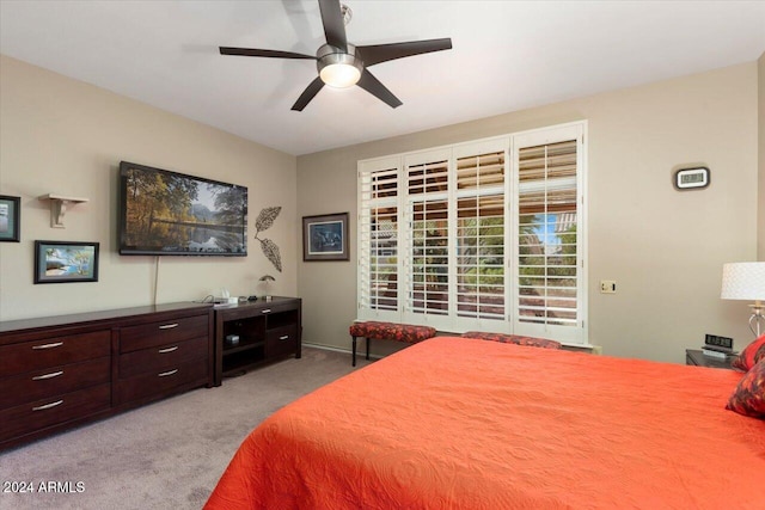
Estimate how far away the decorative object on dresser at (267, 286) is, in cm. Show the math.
Opposite edges: (269, 274), (264, 299)
Physical span ≈ 33.4 cm
Apparent span = √((269 - 264)² + (299 - 274)²) = 25 px
Focal length ≈ 340 px
Depth = focal length × physical span / apparent span = 340 × 33.4 / 25 = 454.2 cm
